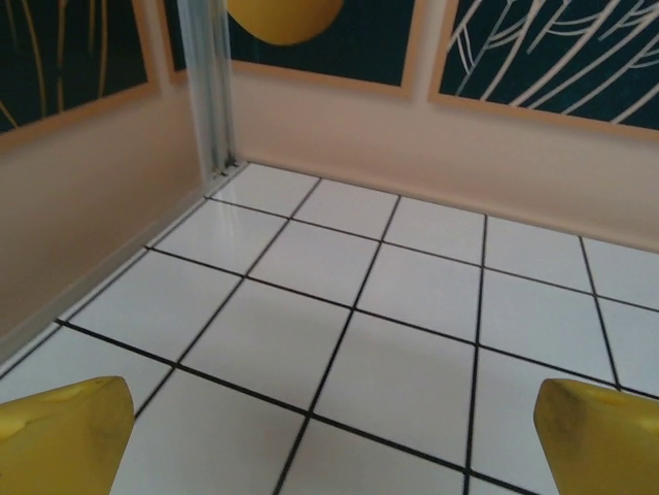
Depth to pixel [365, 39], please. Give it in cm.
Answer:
Estimated at 44.1 cm.
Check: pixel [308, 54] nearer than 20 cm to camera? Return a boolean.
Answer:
False
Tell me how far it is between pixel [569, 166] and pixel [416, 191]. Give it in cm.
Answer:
That's roughly 17.2 cm.
